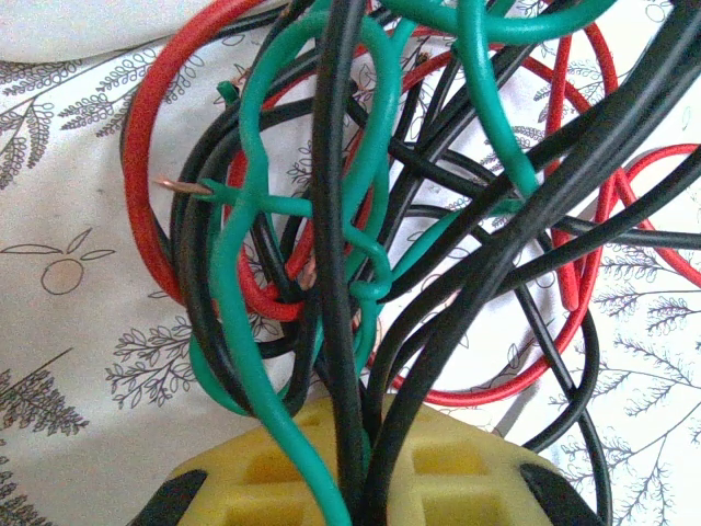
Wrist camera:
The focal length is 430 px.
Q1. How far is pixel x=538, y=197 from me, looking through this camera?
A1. 49 millimeters.

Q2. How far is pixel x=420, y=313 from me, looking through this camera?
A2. 72 millimeters.

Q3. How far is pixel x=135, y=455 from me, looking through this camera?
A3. 87 millimeters.

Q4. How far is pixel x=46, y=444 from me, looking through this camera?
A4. 85 millimeters.

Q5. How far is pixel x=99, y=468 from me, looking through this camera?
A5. 85 millimeters.

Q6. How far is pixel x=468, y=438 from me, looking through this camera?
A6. 72 millimeters.

